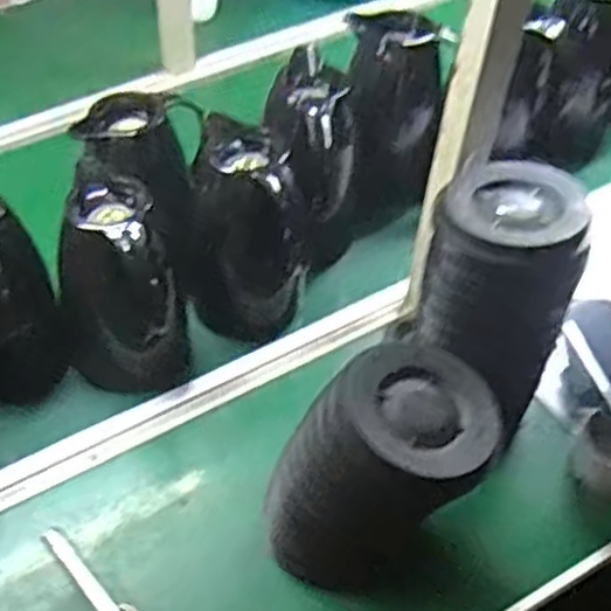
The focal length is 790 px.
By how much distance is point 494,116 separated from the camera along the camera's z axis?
76.1 cm

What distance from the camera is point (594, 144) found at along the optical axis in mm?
1140

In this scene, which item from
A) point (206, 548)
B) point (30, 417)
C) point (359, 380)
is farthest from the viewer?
point (30, 417)

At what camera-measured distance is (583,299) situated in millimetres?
910

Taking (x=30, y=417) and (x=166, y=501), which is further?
(x=30, y=417)

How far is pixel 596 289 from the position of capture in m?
0.93

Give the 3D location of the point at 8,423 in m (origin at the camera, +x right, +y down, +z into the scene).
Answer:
(-0.313, 0.123, 0.799)

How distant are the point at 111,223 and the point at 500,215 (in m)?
0.33

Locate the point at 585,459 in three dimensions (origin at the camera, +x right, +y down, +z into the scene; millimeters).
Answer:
(263, 149, 766)

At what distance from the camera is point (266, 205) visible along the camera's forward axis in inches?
31.43

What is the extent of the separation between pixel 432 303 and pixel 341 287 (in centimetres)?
25.9

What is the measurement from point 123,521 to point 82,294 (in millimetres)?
236

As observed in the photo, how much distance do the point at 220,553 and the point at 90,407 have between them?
251 millimetres

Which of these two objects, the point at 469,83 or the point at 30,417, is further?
the point at 30,417

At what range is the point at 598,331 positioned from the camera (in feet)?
2.88

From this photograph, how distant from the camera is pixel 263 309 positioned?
0.84 m

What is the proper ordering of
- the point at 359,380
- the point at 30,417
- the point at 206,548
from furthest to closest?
the point at 30,417
the point at 206,548
the point at 359,380

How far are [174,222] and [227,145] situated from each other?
123 millimetres

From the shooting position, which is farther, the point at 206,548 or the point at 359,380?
the point at 206,548

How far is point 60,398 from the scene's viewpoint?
2.716 ft

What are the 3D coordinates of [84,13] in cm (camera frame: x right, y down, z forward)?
(-38.5, -49.0, 143.4)

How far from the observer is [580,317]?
884mm

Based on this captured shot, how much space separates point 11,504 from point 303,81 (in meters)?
0.54
